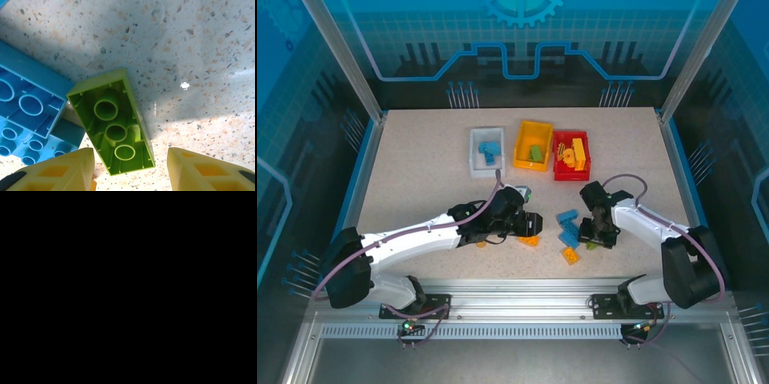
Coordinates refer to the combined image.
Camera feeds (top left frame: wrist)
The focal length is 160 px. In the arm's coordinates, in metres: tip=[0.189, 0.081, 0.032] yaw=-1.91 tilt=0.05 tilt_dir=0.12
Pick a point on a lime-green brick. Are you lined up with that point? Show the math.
Lime-green brick: pixel (113, 121)
Spot straight below the gripper: (130, 149)
Offset right in the picture ~ -0.009 m
Offset up in the picture ~ 0.020 m
Picture right, in the arm's axes = (cos(yaw), sin(yaw)) = (cos(-1.91), sin(-1.91)) = (-0.333, -0.943)
Picture up, in the arm's axes = (-sin(yaw), cos(yaw)) = (0.943, -0.333)
Move = offset right * picture right + offset up * picture up = -0.009 * (-0.333, -0.943) + 0.020 * (0.943, -0.333) = (0.022, 0.002) m
Target = tip + move = (0.189, 0.081) + (0.022, 0.002) = (0.211, 0.083) m
Length of the move = sqrt(0.022**2 + 0.002**2) = 0.022 m
Lined up (within 0.02 m)? 0.022 >= 0.02, so no
